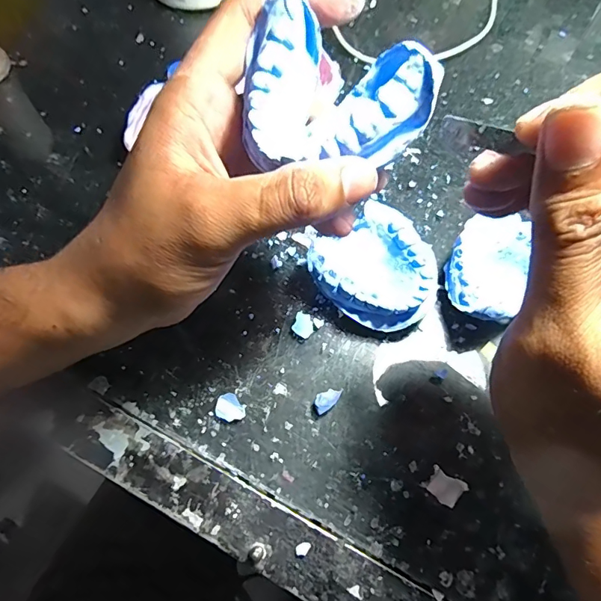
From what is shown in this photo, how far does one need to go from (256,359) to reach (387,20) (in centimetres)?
30.3

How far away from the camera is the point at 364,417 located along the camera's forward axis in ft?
0.79

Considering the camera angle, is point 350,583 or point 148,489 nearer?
point 350,583

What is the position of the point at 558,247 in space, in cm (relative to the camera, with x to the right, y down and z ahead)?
(7.1, -1.4, 12.5)

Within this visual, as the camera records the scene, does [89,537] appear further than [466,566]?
Yes

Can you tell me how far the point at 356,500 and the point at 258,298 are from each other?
0.13 m

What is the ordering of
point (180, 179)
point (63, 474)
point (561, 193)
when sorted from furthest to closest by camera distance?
point (63, 474) > point (180, 179) > point (561, 193)

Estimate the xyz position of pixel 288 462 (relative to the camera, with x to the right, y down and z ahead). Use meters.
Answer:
(-0.007, 0.086, 0.230)

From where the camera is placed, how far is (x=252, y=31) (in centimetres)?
18.8

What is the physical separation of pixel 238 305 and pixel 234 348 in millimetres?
28

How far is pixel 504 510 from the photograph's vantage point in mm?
216

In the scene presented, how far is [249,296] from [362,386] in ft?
0.28

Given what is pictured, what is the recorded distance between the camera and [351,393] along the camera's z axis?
0.806 ft

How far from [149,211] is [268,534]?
0.528ft

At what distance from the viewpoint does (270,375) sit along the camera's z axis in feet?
0.82

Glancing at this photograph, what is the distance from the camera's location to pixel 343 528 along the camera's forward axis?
0.21 m

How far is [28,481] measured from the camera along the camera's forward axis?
917 mm

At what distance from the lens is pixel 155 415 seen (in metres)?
0.24

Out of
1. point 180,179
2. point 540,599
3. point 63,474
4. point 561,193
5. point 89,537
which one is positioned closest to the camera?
point 561,193

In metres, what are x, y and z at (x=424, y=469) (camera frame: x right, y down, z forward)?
(0.065, 0.089, 0.226)

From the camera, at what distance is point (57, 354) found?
203mm

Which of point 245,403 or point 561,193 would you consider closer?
point 561,193

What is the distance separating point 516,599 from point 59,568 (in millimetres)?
421
